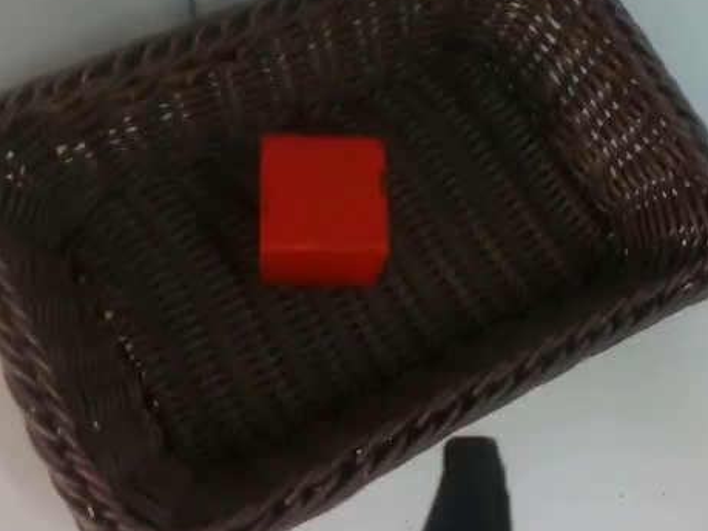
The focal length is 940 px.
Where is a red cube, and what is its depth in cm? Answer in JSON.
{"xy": [323, 196], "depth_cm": 37.2}
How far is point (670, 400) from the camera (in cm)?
44.5
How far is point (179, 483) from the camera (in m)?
0.367
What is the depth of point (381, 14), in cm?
42.2
